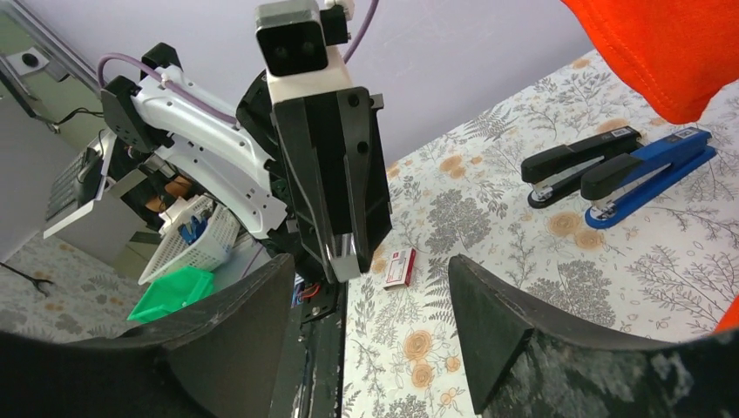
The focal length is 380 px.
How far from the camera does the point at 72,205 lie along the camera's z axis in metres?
0.80

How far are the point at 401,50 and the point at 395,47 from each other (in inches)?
0.55

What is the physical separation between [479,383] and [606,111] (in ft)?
1.95

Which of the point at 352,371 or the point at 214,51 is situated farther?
the point at 214,51

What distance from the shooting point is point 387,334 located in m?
0.51

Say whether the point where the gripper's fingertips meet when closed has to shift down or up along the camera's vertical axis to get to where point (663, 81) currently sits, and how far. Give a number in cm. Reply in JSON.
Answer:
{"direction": "up", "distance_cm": 8.9}

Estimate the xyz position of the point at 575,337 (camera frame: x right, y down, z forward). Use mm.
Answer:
(35, 22, 65)

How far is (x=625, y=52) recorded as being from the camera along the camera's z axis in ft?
0.70

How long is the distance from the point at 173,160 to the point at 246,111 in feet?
0.71

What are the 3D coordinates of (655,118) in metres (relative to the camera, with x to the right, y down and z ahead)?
(0.379, -0.127, 0.499)

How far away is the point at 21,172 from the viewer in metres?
2.07

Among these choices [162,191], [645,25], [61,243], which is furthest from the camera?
[61,243]

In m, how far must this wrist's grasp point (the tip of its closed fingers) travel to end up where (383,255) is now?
0.49

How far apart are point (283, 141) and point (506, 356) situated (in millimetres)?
196

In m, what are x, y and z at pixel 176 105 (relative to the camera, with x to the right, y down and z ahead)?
(-0.215, -0.118, 0.410)

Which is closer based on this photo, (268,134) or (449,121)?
(268,134)

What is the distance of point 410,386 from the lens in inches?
17.14

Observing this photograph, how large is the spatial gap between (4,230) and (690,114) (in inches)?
104.39

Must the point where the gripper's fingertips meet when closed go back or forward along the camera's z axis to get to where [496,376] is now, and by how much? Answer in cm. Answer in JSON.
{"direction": "back", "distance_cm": 5.9}

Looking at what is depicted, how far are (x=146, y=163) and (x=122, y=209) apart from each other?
1.86m

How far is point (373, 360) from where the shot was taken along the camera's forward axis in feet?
1.61

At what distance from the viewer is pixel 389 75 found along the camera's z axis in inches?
30.66

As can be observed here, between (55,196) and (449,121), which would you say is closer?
(449,121)

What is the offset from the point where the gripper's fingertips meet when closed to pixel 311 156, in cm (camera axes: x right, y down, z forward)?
(-3.8, -5.4, 8.8)

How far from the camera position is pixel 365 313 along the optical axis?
0.56 meters

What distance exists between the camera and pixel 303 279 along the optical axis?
676 mm

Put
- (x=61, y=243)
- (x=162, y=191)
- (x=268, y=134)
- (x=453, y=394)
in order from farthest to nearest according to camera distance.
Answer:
(x=61, y=243)
(x=162, y=191)
(x=453, y=394)
(x=268, y=134)
